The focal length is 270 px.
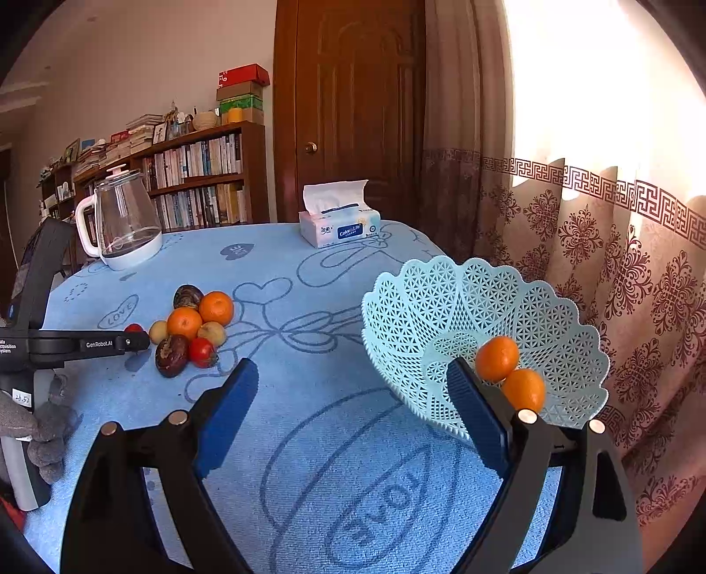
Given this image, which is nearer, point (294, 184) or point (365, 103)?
point (365, 103)

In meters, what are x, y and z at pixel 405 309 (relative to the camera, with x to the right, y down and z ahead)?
(0.051, 0.018, 0.249)

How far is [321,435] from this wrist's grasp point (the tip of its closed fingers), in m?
0.075

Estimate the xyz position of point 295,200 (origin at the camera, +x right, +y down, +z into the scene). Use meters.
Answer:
(-0.298, -0.491, 1.420)

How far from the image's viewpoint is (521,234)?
65.3 centimetres

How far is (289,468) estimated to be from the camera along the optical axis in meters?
0.142

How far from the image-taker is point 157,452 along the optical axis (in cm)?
5.1

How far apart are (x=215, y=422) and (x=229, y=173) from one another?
1.408 m

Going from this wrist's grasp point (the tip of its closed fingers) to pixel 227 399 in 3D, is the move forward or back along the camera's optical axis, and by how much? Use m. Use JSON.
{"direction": "back", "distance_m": 0.048}

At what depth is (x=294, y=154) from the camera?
1.303 m

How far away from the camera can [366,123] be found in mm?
1213

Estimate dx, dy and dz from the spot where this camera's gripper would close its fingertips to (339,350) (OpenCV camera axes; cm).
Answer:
(-1.0, 1.9, 11.3)

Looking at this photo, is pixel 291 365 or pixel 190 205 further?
pixel 190 205

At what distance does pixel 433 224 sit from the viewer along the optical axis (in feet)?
3.525

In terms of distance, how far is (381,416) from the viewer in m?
0.179

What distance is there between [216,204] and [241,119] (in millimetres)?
473

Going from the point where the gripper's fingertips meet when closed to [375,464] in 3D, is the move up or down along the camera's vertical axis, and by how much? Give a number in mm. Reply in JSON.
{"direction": "down", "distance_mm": 74}

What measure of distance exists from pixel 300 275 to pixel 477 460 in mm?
302

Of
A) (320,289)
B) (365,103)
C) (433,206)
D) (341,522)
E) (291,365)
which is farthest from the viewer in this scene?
(365,103)

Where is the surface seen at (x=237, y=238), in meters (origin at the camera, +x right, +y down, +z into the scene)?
(-0.225, -0.102, 0.505)

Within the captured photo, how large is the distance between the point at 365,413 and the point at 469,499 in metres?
0.098

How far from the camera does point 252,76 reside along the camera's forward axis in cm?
96.4

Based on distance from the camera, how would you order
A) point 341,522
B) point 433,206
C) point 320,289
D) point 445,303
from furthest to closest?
1. point 433,206
2. point 320,289
3. point 445,303
4. point 341,522

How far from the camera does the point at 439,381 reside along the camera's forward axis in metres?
0.203

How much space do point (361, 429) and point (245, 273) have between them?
28.2 centimetres

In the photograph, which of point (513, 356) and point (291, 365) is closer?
point (513, 356)

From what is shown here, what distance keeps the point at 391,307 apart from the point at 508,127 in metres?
0.761
